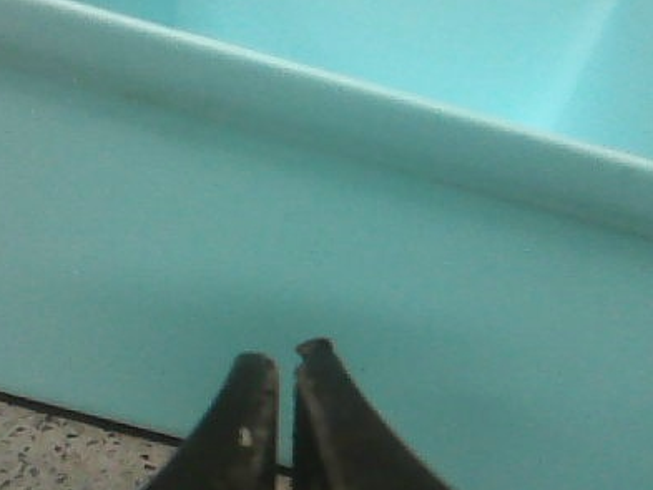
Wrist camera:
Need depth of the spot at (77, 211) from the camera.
About 0.161m from the camera.
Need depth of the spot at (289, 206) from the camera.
About 0.157m from the camera.
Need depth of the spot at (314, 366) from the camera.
About 0.107m from the camera.
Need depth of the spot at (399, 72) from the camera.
About 0.435m from the camera.
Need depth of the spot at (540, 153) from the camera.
About 0.147m from the camera.
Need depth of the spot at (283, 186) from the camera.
About 0.155m from the camera.
